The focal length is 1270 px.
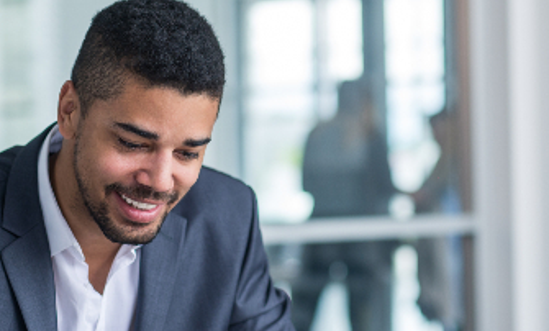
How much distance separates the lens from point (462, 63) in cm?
432

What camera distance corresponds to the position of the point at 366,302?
4.00m

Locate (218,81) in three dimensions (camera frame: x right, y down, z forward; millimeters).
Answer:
(-79, -120, 1831)

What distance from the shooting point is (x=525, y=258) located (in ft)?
13.7

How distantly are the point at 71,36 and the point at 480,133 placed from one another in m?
1.62

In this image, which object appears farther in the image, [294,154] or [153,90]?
[294,154]

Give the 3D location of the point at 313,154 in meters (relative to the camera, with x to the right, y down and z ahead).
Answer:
(0.12, -0.03, 3.83)

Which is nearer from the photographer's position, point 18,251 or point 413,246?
point 18,251

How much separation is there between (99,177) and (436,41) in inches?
101

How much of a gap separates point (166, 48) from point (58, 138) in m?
0.37

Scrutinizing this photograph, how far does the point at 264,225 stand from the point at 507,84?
3.51 feet

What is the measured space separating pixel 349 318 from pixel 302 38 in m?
0.88

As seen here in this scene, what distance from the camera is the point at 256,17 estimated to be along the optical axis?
12.0 feet

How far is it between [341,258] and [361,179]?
27cm

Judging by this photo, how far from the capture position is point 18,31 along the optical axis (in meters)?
3.10

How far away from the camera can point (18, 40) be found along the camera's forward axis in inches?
122

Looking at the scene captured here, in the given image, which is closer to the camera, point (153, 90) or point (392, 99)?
point (153, 90)

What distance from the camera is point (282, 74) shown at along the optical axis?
3769 mm

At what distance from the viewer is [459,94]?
4315 millimetres

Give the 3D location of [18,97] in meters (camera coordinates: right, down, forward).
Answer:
(-0.61, -0.16, 3.09)

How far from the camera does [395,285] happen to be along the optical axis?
4.09 m
